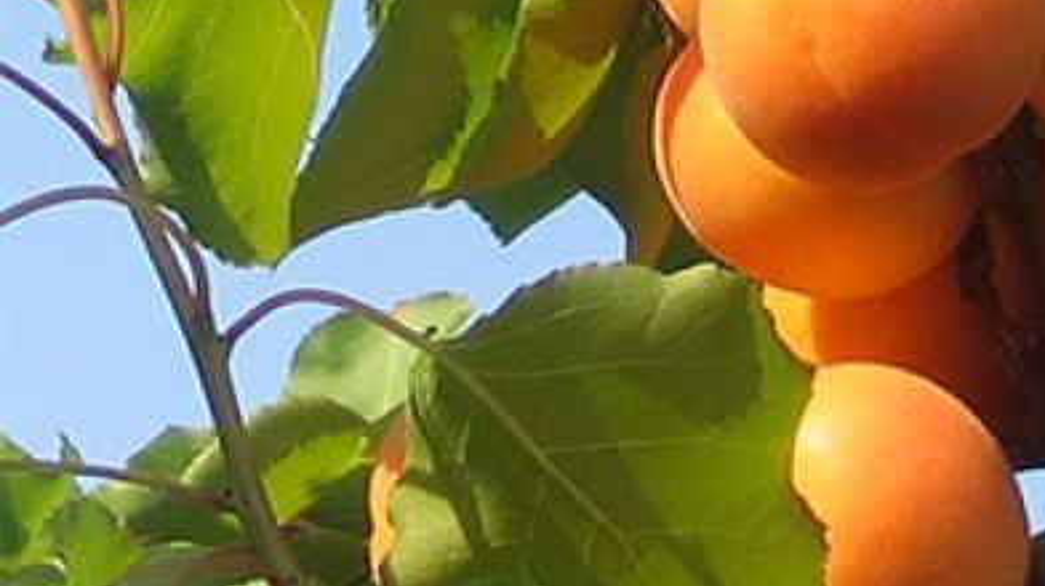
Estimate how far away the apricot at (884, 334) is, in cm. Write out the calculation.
Edges: (781, 340), (997, 342)
Physical size: about 3.0 cm
Size in pixels = sqrt((997 - 781)^2 + (342 - 340)^2) = 216 px
Focal length: about 6910 px
Distance from the camera = focal length * physical size / size in pixels = 6910 * 3.0 / 216 = 96.0 cm
